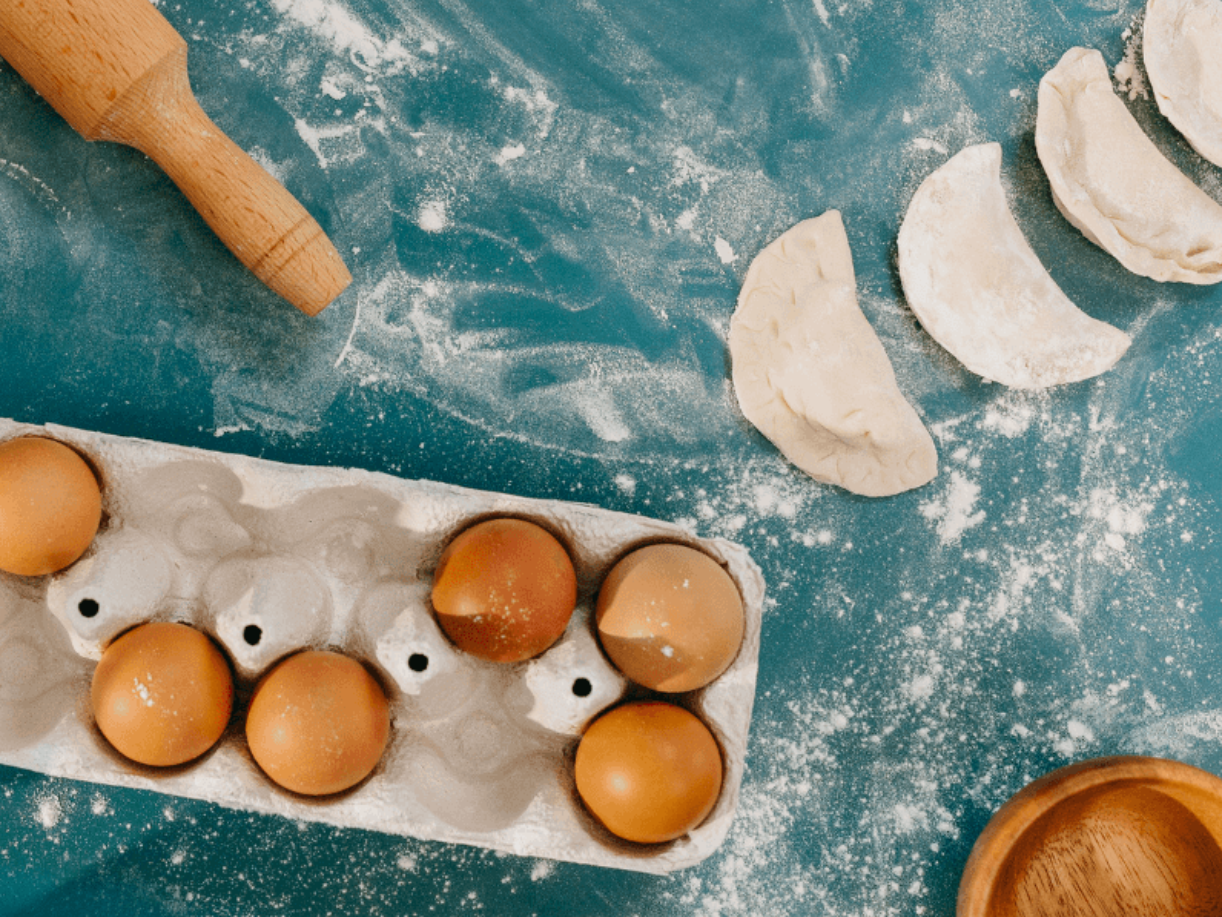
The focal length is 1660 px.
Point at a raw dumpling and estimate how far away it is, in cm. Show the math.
Location: (823, 367)
Opposite edges: (769, 243), (880, 493)
Apparent span = sqrt((880 - 769)^2 + (493 - 243)^2) = 274 px
Actual span: about 8.6 cm
Distance from the camera = focal length * actual span / apparent span = 1660 * 8.6 / 274 = 52.1 cm
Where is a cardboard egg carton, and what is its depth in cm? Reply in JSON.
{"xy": [292, 602], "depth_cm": 46.4}
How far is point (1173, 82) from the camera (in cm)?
52.9
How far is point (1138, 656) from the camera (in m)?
0.53
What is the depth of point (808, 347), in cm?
51.7
